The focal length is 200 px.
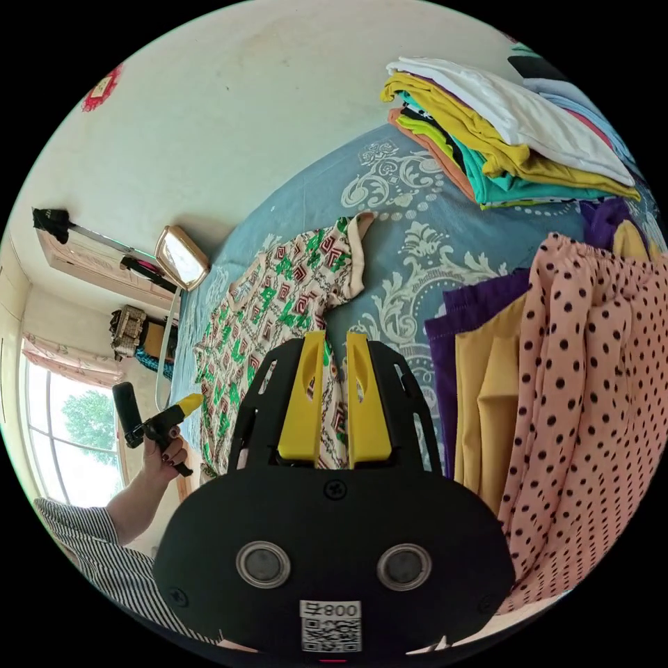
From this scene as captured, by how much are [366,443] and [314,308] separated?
213 millimetres

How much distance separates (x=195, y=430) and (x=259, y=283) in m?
0.502

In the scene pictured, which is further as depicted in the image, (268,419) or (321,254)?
(321,254)

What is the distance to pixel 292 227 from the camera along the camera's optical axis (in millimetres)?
390

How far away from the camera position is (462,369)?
0.133 metres

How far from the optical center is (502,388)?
0.344ft

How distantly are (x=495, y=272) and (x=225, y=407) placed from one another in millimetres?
521

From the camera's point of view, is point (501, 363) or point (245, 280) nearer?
point (501, 363)

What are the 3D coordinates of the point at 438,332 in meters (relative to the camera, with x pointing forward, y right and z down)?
(0.158, 0.090, -0.007)

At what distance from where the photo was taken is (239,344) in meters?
0.403

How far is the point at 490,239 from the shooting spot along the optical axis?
0.155 m

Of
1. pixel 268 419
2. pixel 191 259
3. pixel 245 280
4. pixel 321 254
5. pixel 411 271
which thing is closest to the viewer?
pixel 268 419

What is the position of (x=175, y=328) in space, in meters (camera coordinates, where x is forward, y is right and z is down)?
(1.646, -1.705, -0.129)

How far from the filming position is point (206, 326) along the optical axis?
0.595 metres

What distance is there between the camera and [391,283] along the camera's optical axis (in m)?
0.217

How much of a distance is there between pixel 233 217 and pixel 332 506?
0.895 meters

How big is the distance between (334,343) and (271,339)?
13.7cm

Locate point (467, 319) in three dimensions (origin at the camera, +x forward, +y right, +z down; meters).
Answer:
(0.147, 0.114, -0.018)

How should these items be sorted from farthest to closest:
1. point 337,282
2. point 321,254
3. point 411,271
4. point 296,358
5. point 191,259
1. point 191,259
2. point 321,254
3. point 337,282
4. point 411,271
5. point 296,358

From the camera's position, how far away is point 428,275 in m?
0.191

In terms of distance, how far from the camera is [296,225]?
38.2cm

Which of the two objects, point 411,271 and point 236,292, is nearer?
point 411,271

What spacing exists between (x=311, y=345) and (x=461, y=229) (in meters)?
0.216
